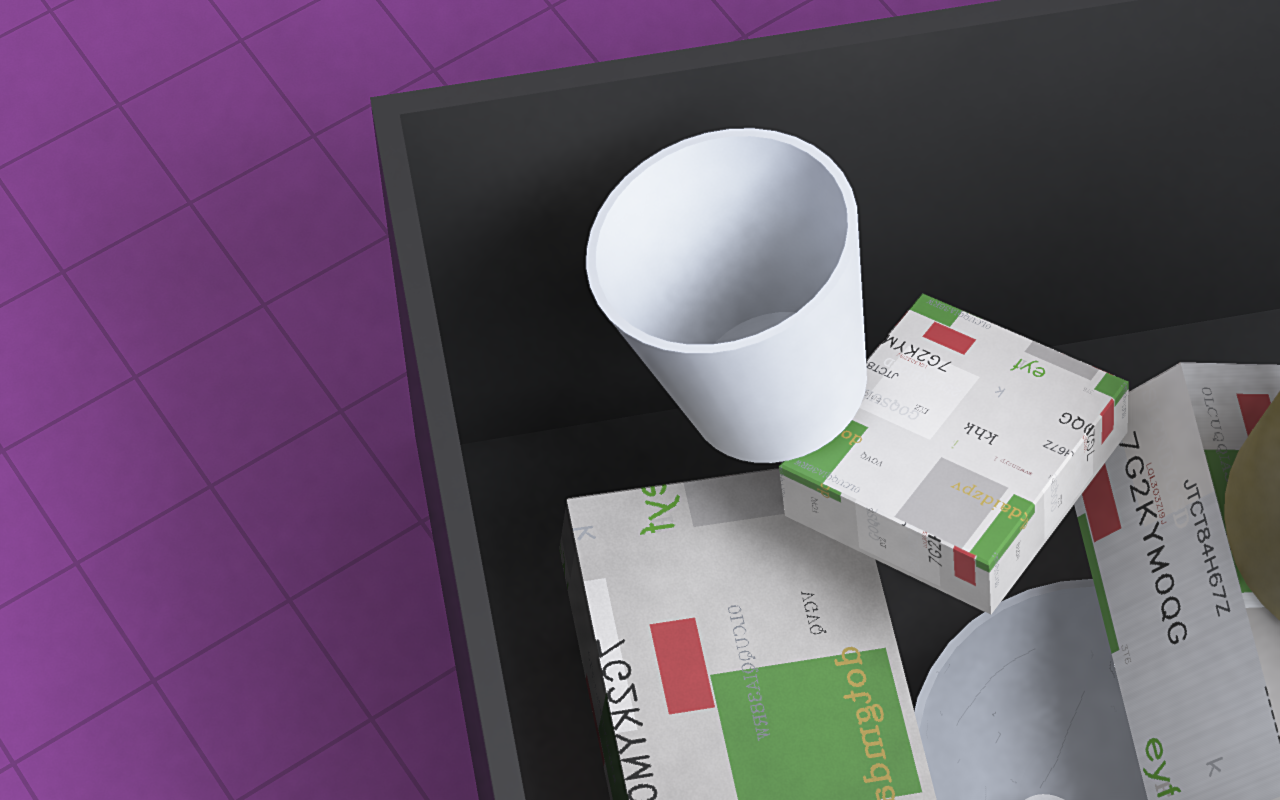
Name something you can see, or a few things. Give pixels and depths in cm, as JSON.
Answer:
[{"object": "cup", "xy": [735, 276], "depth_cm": 95.0}]

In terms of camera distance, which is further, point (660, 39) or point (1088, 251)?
point (660, 39)

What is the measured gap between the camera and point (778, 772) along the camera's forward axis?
37.69 inches

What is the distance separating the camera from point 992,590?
35.86 inches

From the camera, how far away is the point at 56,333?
113.2 centimetres

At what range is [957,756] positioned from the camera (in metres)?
1.026

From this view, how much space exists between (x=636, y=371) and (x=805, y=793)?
0.196 m

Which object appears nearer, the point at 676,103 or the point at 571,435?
the point at 676,103

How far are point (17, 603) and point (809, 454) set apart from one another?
31.9 centimetres

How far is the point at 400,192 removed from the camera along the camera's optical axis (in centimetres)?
90.1

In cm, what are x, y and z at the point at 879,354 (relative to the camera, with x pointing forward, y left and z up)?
(95.9, -7.8, 1.5)

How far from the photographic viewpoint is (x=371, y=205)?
1.161 m

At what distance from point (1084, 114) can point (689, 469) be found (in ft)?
0.690

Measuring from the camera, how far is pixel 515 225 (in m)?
0.982

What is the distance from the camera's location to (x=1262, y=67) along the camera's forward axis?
38.78 inches

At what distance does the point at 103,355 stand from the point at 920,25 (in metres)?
0.367

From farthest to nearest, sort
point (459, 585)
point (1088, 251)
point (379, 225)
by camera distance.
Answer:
point (379, 225) > point (1088, 251) > point (459, 585)

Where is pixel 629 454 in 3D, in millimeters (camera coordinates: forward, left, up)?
(1103, 4, -20)
